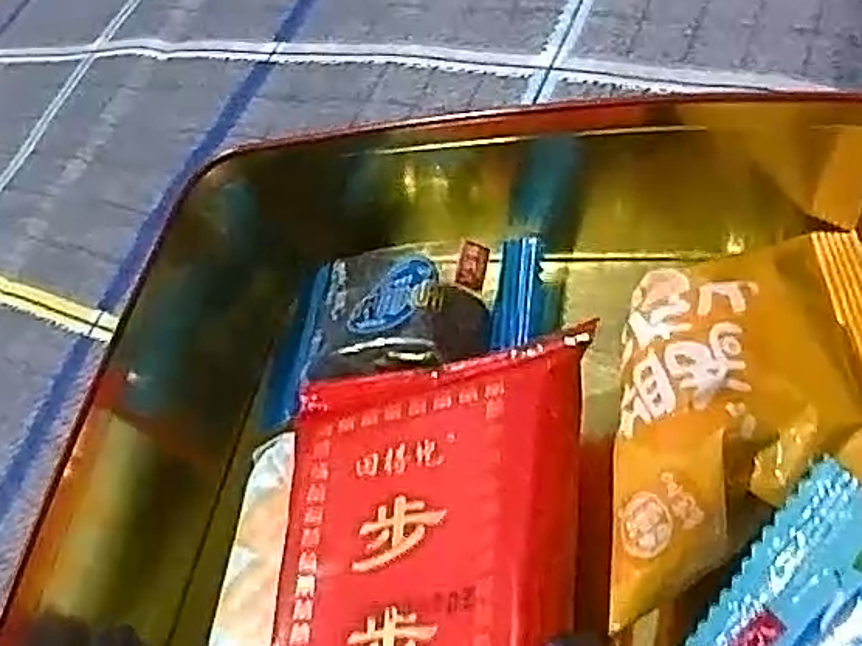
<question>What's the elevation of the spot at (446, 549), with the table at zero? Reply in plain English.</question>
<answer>It's 0.035 m up.</answer>
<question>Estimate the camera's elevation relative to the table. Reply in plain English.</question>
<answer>It's 0.171 m up.</answer>
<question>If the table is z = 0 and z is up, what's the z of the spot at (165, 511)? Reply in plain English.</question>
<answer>Its height is 0.023 m.</answer>
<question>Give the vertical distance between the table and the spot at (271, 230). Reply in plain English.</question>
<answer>It's 0.031 m up.</answer>
